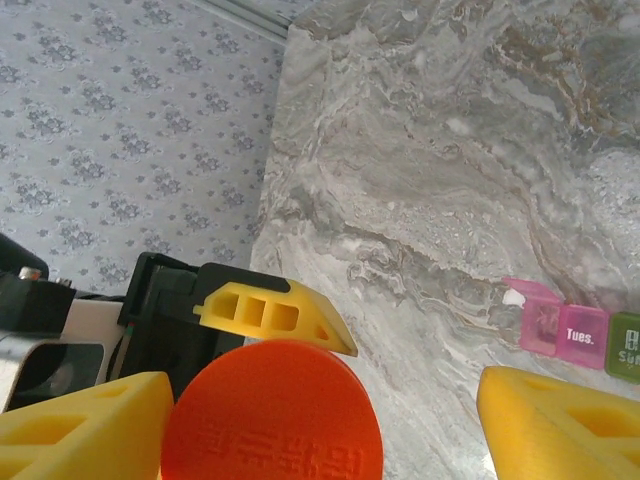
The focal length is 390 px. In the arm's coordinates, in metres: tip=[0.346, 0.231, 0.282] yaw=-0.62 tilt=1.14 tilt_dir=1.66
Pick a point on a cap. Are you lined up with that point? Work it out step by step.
Cap: at (272, 400)
Where the gripper would land if lowered straight down: (325, 388)
Error right in the picture ≈ -0.002 m
Error up in the picture ≈ -0.002 m
Picture right, in the arm's axes = (cos(yaw), sin(yaw)) = (cos(-0.62), sin(-0.62)) = (0.814, -0.581)
Picture up, in the arm's axes = (-sin(yaw), cos(yaw)) = (0.581, 0.814)
Move = error right × picture right + error up × picture up = -0.002 × (0.814, -0.581) + (-0.002) × (0.581, 0.814) = (-0.003, 0.000) m
Goal = tip + move = (0.346, 0.231) + (-0.003, 0.000) = (0.343, 0.231) m
Distance to move = √((-0.003)² + 0.000²) = 0.003 m
Lined up (within 0.02 m)? 0.003 < 0.02, so yes
